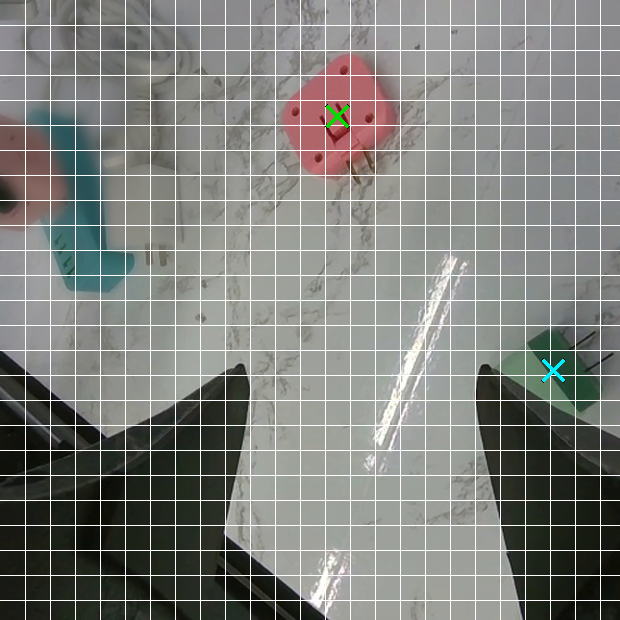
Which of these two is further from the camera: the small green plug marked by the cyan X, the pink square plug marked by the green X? The pink square plug
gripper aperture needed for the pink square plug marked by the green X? 6.5 centimeters
